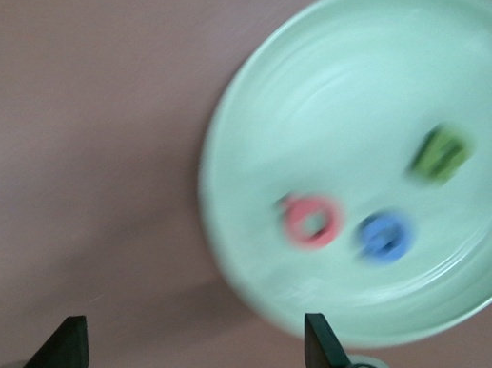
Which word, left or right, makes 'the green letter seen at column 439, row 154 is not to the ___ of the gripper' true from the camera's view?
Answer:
Left.
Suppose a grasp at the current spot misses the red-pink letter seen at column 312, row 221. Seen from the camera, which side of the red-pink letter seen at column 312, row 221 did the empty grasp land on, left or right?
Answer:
Left.
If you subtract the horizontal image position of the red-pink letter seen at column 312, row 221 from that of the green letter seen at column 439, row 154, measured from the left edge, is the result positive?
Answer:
Yes.
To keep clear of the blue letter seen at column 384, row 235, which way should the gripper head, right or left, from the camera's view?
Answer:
Left.
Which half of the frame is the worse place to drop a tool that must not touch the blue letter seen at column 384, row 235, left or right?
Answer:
Right.
